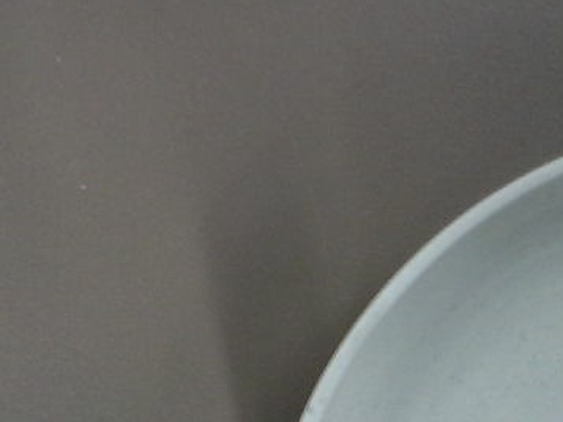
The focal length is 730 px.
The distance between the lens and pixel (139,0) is 6.4 in.
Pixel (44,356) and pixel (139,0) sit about 3.3 in from each other.
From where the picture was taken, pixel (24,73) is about 6.4 in away.
